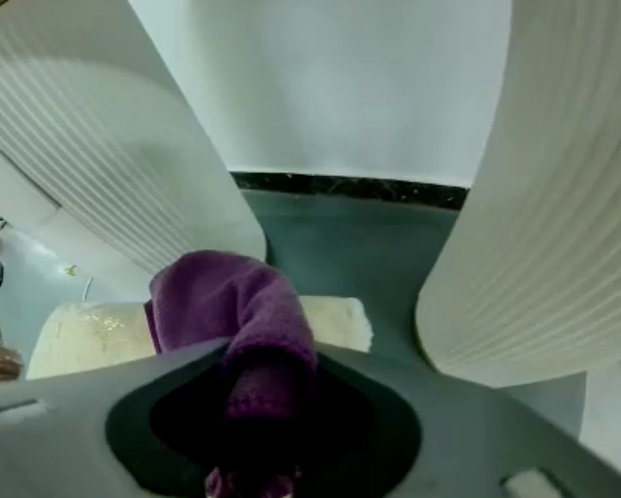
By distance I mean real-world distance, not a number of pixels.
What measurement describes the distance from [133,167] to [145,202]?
0.057 metres

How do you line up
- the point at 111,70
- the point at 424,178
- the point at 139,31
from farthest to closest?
the point at 424,178, the point at 139,31, the point at 111,70

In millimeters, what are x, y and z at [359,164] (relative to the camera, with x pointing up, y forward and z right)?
(229, 619, 141)

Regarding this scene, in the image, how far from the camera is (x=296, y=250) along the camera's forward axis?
0.673 metres

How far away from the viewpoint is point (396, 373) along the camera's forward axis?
0.078 m

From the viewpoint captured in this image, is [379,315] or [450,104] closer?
[450,104]

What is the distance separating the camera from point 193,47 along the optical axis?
1.284ft

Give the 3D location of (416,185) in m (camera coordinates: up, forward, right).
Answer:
(0.167, 0.617, 0.297)

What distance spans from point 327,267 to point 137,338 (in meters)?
0.520

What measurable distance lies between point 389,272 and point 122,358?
0.570 m

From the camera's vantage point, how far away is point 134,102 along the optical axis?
0.206m

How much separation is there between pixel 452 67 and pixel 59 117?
616 millimetres

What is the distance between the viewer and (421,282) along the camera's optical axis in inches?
22.19

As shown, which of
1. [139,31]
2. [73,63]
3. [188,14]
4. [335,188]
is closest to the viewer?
[73,63]

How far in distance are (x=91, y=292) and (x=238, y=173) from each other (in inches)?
32.27

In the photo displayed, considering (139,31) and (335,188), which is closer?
(139,31)

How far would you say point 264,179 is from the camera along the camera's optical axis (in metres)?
0.771

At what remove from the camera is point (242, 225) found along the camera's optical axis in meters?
0.532

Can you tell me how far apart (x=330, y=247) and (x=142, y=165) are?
506mm

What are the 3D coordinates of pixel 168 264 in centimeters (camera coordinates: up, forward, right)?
(-3.2, 35.9, -24.5)

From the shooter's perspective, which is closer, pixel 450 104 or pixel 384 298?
pixel 450 104

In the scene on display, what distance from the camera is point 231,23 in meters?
0.342

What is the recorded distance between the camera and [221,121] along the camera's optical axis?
59.1cm
